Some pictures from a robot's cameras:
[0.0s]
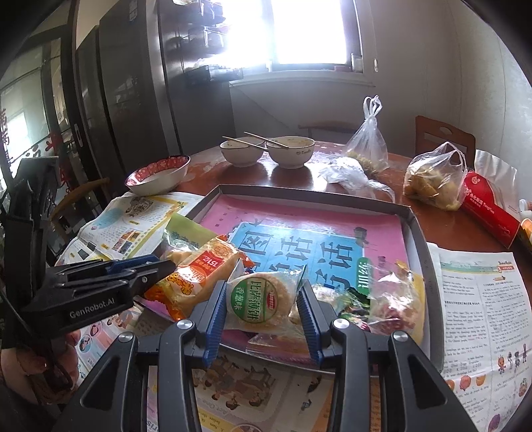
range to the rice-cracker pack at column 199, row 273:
0.168 m.
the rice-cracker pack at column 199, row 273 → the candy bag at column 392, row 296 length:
0.155 m.
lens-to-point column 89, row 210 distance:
1.275 m.
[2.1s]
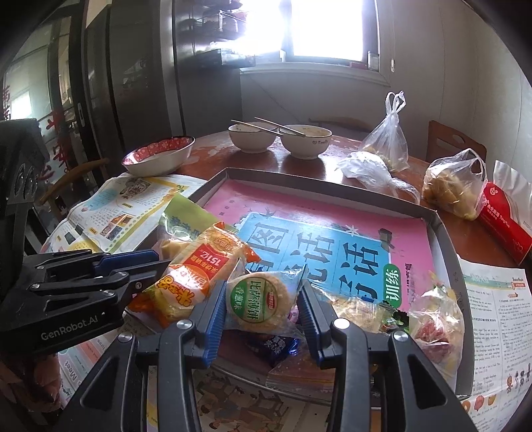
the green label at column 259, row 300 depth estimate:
0.104 m.
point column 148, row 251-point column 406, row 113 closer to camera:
Point column 148, row 251.
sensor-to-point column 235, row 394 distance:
0.110 m.
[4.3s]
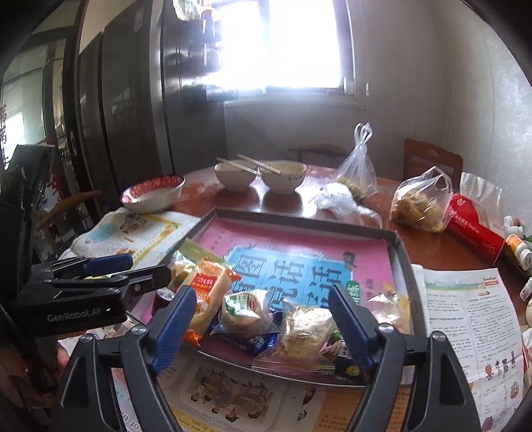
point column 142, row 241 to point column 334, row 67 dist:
1.383 m.
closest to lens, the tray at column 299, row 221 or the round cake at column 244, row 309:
The round cake.
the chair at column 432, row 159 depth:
0.792 m.
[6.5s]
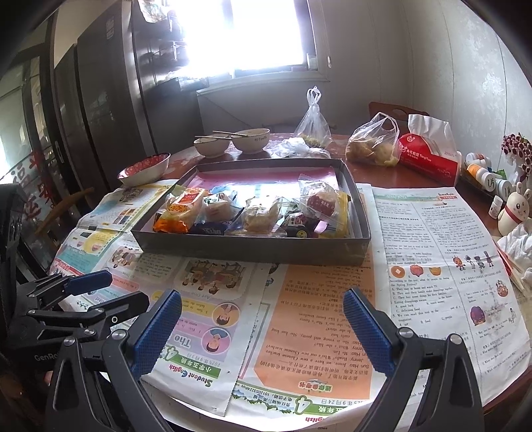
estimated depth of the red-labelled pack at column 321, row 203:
0.204 m.
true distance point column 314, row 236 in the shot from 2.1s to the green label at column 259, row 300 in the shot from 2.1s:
0.125 m.
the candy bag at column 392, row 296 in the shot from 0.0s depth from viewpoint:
0.120 m.
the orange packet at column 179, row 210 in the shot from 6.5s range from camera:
0.238 m.
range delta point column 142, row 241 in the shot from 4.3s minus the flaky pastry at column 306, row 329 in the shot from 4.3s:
0.188 m.
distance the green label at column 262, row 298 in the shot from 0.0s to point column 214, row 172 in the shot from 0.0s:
0.436 m.
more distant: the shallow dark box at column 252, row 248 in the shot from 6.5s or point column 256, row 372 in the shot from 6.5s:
The shallow dark box at column 252, row 248 in the shot from 6.5s.
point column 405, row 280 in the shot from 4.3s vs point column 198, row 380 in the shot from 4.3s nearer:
Point column 198, row 380 in the shot from 4.3s.
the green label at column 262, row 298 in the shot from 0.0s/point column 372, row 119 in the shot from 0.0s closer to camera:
The green label at column 262, row 298 in the shot from 0.0s.
